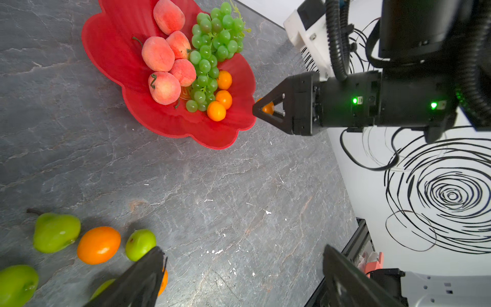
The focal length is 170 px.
- How far from the camera would you say the red scalloped fruit bowl at (125,20) is?
- Around 9 in.
- Teleop check: in the wrist view, should I jog up or down to line up with the red scalloped fruit bowl at (125,20), and how far?
- 5 in up.
- How far is the red scalloped fruit bowl at (125,20) displaced sideways from the gripper fingers?
- 6 in left.
